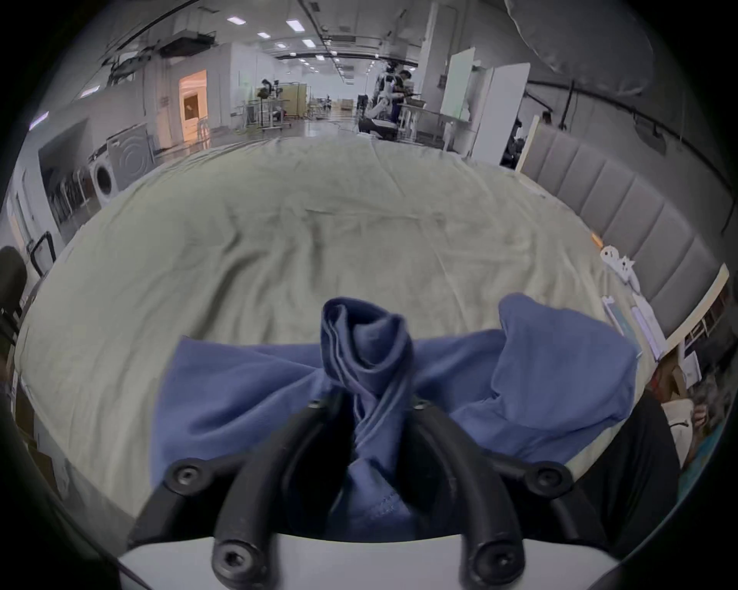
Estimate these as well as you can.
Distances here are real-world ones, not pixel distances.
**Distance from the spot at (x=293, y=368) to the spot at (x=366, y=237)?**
Between the spot at (x=366, y=237) and the spot at (x=293, y=368), the distance is 18 centimetres.

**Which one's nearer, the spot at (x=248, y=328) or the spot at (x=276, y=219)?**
In this photo, of the spot at (x=248, y=328) and the spot at (x=276, y=219), the one closer to the camera is the spot at (x=248, y=328).

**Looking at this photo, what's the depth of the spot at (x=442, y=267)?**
The camera sees the spot at (x=442, y=267) at a depth of 24 centimetres.

